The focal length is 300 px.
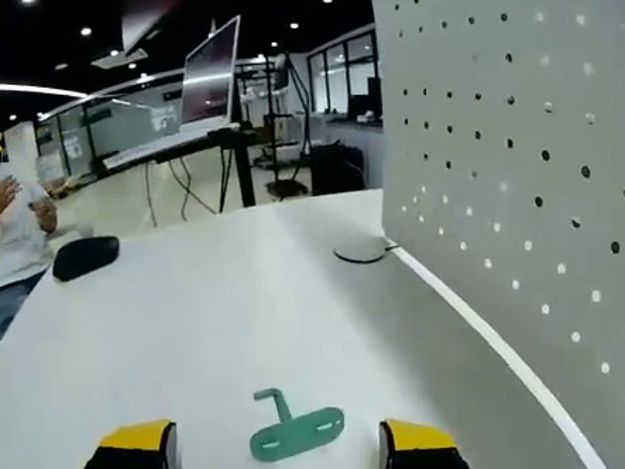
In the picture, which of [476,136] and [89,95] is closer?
[476,136]

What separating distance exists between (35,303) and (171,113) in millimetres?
5827

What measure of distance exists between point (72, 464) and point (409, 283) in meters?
0.273

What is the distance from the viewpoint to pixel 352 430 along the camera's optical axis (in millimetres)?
122

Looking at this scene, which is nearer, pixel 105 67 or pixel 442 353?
pixel 442 353

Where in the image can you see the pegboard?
[555,149]

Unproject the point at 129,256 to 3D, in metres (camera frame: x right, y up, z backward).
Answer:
(-0.220, -0.019, -0.311)

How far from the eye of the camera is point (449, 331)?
7.22 inches

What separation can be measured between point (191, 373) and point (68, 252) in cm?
26.3

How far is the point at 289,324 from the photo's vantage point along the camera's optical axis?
0.197 m

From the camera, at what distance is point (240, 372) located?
6.21 inches

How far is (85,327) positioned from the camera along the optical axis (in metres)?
0.191

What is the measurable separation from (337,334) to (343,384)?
1.67 inches

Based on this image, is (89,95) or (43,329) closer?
(43,329)

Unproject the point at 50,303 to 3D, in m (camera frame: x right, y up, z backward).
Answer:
(-0.285, -0.062, -0.226)

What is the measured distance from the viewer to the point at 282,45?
503.2 cm

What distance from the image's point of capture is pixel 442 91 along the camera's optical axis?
0.585 ft

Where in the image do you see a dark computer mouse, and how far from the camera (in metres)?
(85,256), 0.281 metres

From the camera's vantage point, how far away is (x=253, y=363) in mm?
165
